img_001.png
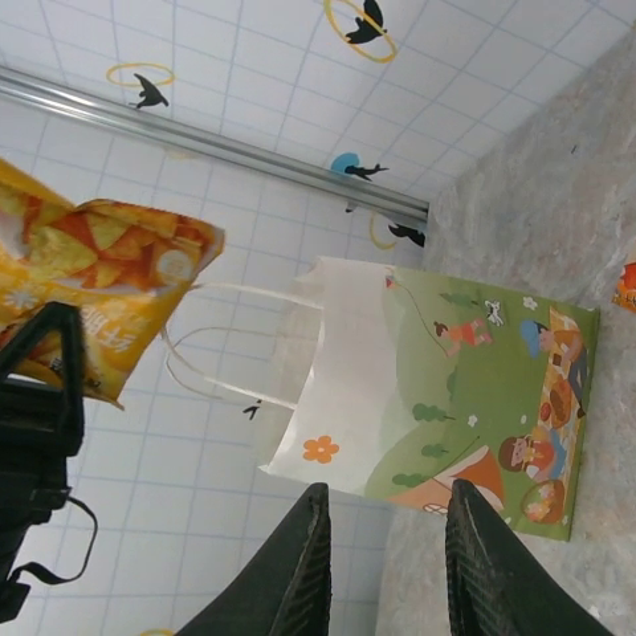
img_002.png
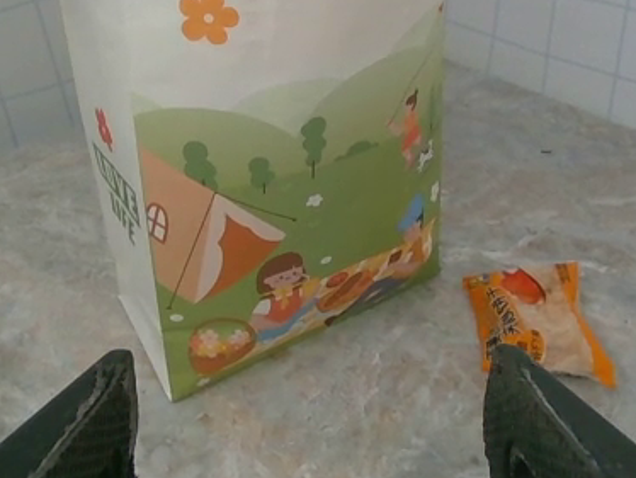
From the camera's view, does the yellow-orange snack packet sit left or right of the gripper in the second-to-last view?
left
